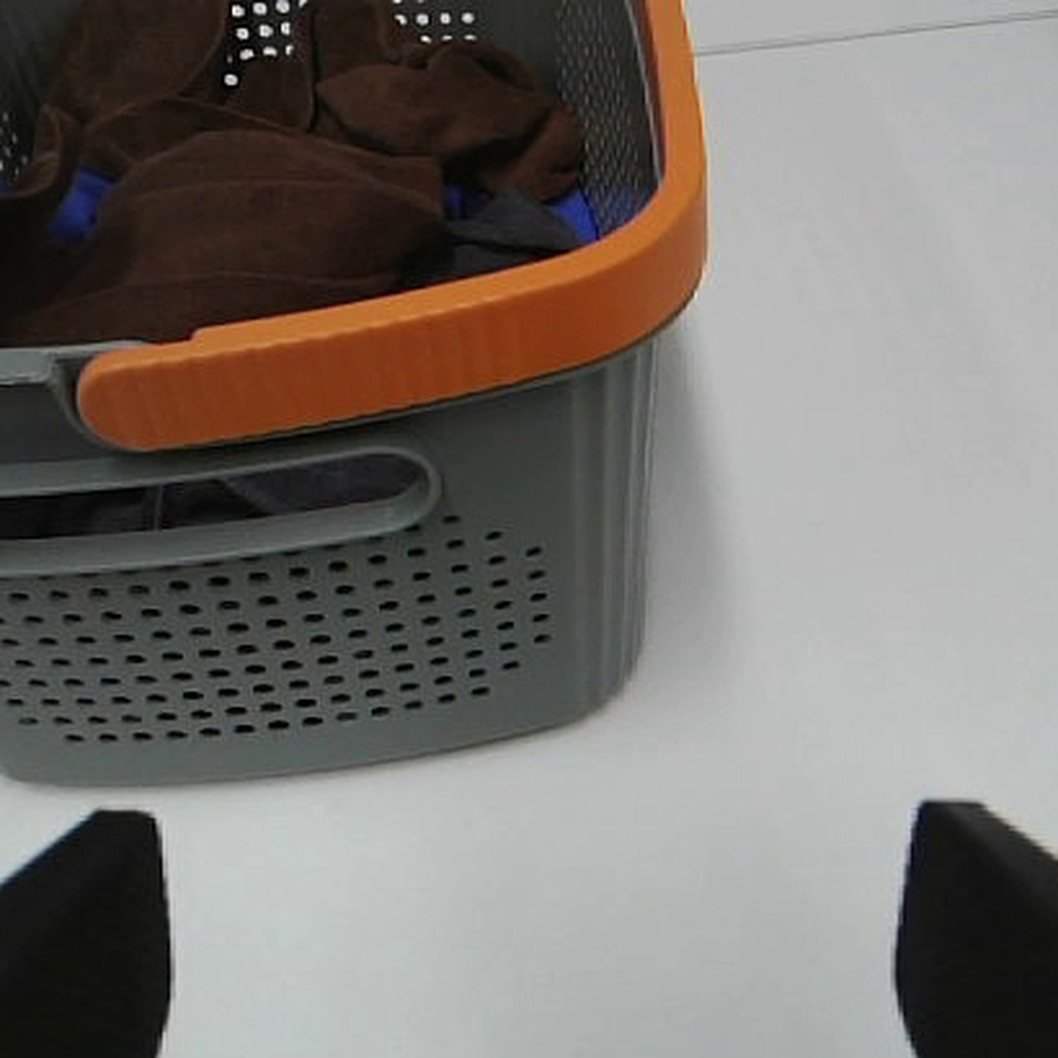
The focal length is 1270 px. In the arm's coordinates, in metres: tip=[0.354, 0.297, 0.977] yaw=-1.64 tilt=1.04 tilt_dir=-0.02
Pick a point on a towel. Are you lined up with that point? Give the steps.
Towel: at (264, 218)
Going straight down, the gripper lands: below the image
Error right in the image ~ -0.091 m
Error up in the image ~ 0.288 m
Image right, in the arm's axes = (cos(yaw), sin(yaw)) = (cos(-1.64), sin(-1.64)) = (-0.069, -0.998)
Image up, in the arm's axes = (-sin(yaw), cos(yaw)) = (0.998, -0.069)
Move = error right * image right + error up * image up = -0.091 * (-0.069, -0.998) + 0.288 * (0.998, -0.069) = (0.294, 0.071) m
Target = tip + move = (0.354, 0.297) + (0.294, 0.071) = (0.648, 0.368) m
Length of the move = sqrt(0.294**2 + 0.071**2) = 0.302 m
Lined up (within 0.02 m)? 0.302 >= 0.02, so no
